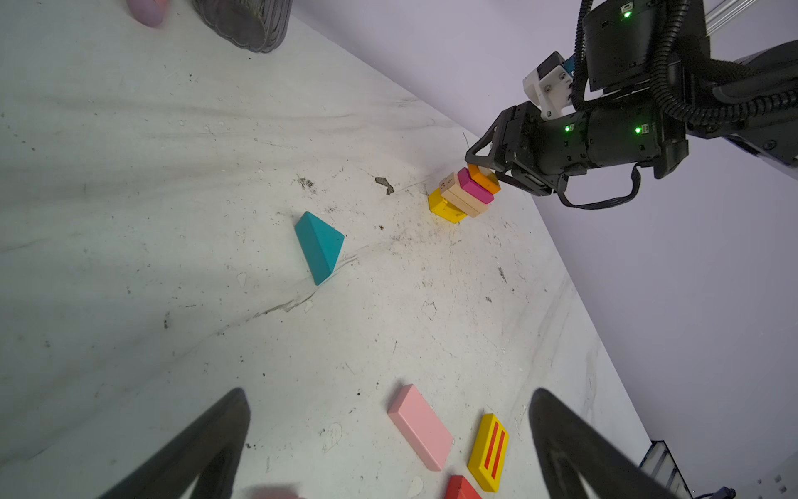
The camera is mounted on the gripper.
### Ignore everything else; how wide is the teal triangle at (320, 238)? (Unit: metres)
0.040m

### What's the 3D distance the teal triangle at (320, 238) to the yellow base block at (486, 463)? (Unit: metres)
0.250m

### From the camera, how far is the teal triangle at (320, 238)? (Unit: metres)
0.244m

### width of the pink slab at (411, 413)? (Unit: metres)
0.032m

